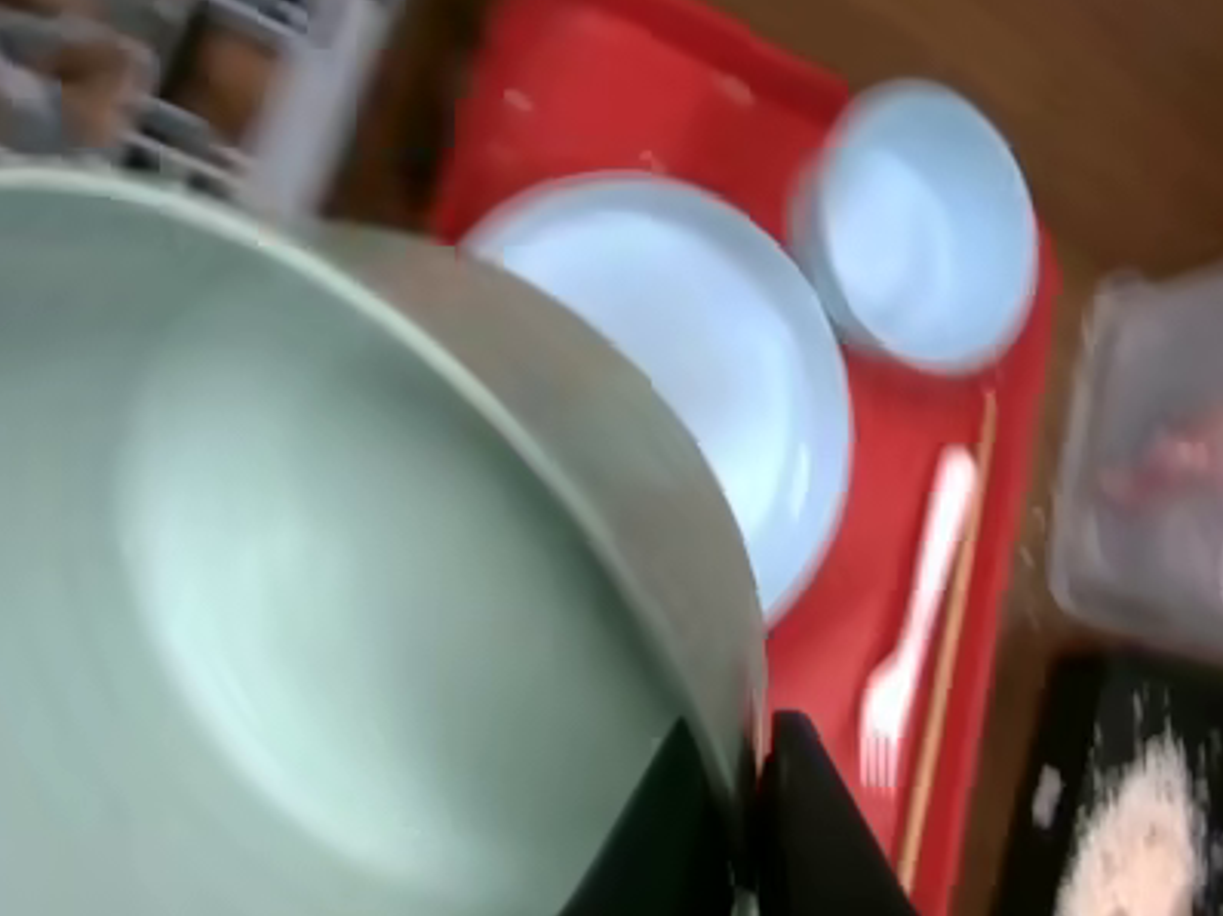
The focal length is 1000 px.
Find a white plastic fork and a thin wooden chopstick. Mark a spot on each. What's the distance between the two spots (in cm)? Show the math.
White plastic fork: at (889, 687), depth ~ 44.7 cm
Thin wooden chopstick: at (984, 441), depth ~ 48.7 cm
Difference across the image ~ 12.1 cm
Depth difference = 48.7 - 44.7 = 4.0 cm
Straight-line distance = sqrt(difference across the image**2 + depth difference**2) = sqrt(12.1**2 + 4.0**2) = 12.7 cm
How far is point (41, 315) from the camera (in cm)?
11.3
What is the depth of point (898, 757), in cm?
44.9
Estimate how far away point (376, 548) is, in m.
0.14
